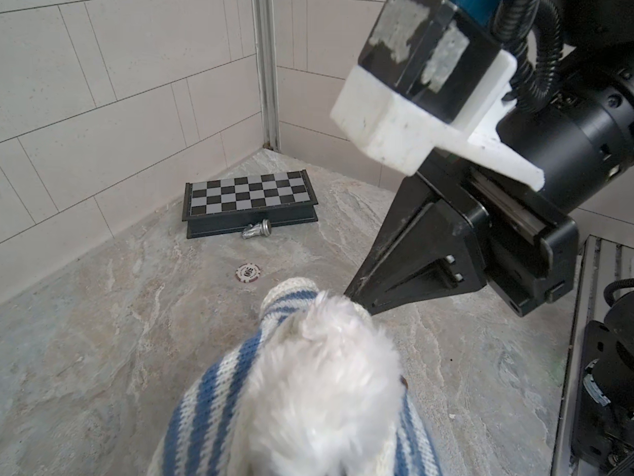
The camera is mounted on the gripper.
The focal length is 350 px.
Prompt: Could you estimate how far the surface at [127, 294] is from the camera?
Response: Approximately 527 mm.

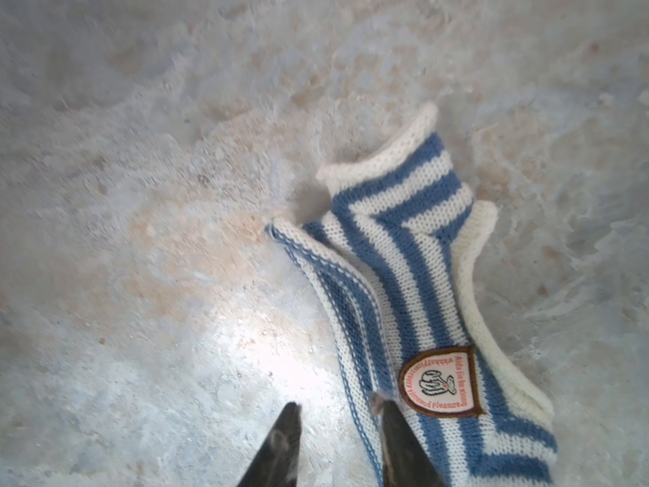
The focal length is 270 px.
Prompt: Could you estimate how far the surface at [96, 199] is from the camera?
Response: Approximately 158 mm.

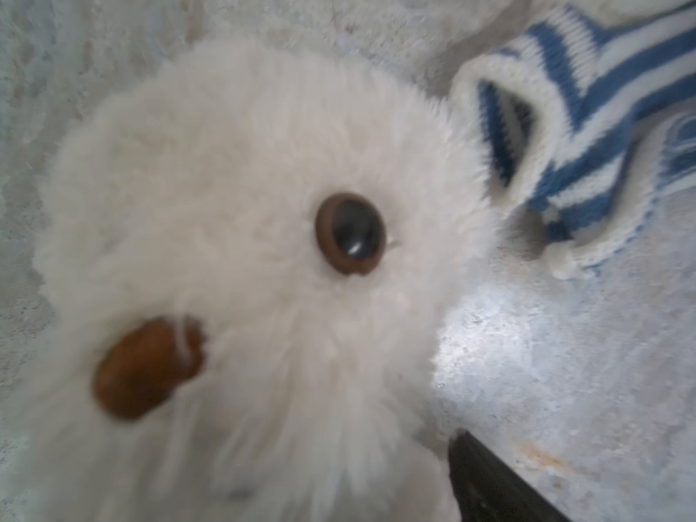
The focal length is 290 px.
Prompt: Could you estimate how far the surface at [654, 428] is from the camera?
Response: Approximately 152 mm.

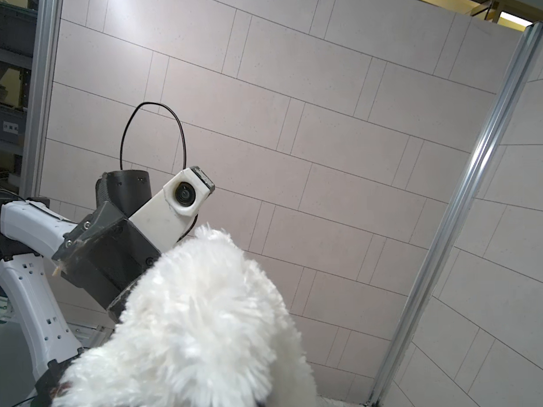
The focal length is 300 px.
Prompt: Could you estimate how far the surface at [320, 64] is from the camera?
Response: Approximately 758 mm.

